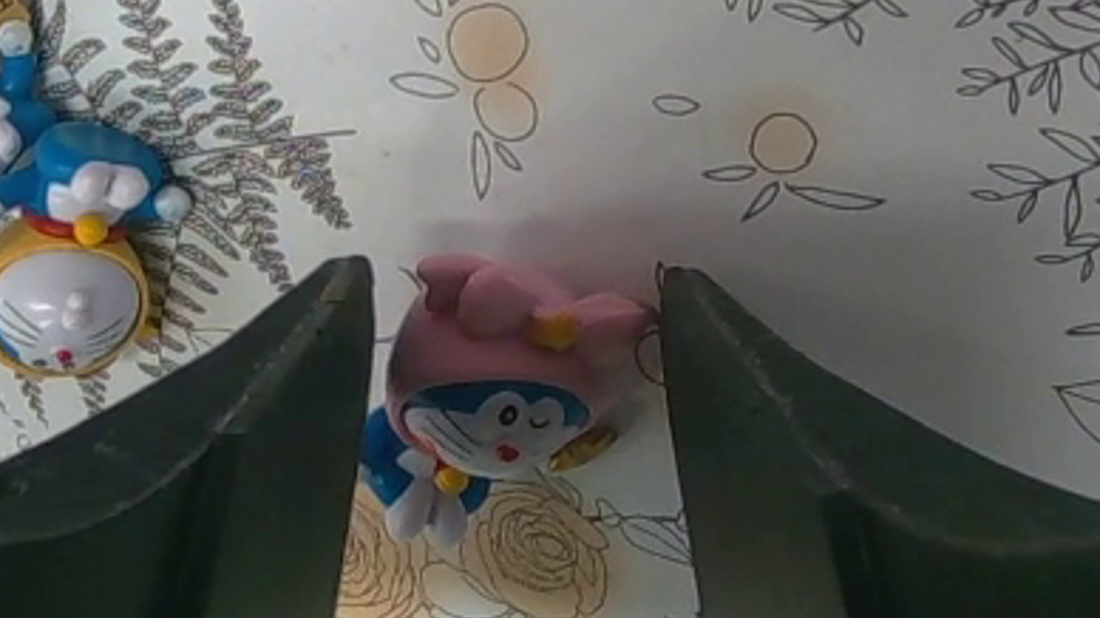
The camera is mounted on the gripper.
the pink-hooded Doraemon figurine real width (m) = 0.026
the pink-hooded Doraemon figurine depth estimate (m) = 0.135
